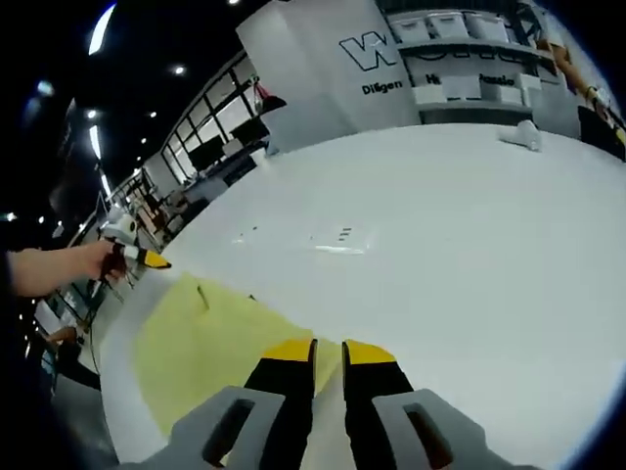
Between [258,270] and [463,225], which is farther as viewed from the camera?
[258,270]

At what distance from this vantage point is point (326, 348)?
0.16 metres

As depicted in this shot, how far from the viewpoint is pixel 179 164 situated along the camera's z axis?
456.6 centimetres

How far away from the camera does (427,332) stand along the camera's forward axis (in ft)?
0.46

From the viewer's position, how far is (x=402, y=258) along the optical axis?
0.681 feet

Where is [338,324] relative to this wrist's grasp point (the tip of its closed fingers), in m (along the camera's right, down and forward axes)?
(0.002, 0.016, 0.050)

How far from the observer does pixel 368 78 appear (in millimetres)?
1684

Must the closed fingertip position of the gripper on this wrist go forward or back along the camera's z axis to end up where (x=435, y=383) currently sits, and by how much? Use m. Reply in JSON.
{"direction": "back", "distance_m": 0.020}

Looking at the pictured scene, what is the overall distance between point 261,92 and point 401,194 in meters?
2.54

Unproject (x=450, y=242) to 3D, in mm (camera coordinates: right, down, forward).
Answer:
(137, -4, 196)

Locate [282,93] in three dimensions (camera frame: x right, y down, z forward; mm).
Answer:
(-505, -1830, 1962)

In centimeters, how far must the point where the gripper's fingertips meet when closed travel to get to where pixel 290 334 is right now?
7.6

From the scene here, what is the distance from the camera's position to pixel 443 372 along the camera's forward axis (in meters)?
0.11

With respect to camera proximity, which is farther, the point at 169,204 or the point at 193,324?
the point at 169,204

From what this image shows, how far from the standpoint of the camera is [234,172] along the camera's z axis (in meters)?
2.03

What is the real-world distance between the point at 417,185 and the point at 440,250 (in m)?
0.15

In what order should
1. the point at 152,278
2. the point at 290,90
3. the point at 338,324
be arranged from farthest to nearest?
the point at 290,90 → the point at 152,278 → the point at 338,324

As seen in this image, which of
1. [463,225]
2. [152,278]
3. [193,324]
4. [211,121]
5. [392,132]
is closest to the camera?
[463,225]

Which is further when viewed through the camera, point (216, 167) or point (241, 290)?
point (216, 167)

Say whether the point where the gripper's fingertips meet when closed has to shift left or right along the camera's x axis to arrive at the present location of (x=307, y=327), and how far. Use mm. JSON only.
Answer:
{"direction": "left", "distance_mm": 27}

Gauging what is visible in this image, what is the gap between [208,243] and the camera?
445 mm

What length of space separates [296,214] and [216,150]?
286.3 centimetres

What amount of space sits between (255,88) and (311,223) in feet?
8.40

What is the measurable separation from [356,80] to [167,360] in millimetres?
2594

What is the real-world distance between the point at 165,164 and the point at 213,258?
6.55m

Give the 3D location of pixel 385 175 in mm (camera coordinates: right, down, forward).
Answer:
(116, -132, 364)

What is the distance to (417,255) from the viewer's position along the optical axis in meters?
0.20
